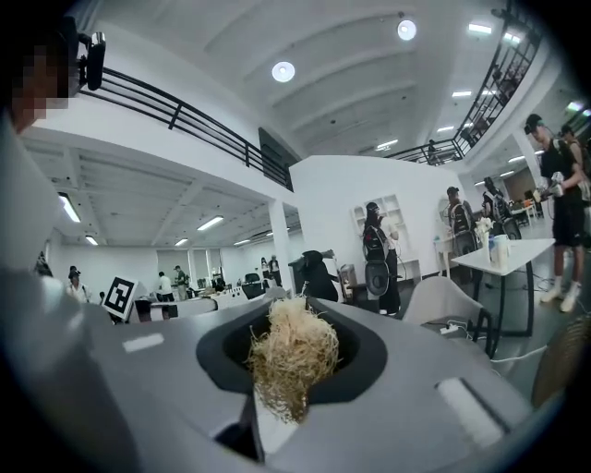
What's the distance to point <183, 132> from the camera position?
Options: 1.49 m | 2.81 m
1.49 m
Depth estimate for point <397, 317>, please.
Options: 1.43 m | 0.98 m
1.43 m
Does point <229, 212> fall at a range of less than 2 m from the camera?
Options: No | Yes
No
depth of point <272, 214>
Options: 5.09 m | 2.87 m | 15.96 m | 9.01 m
2.87 m
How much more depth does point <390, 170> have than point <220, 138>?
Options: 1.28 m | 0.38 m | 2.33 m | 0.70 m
0.38 m
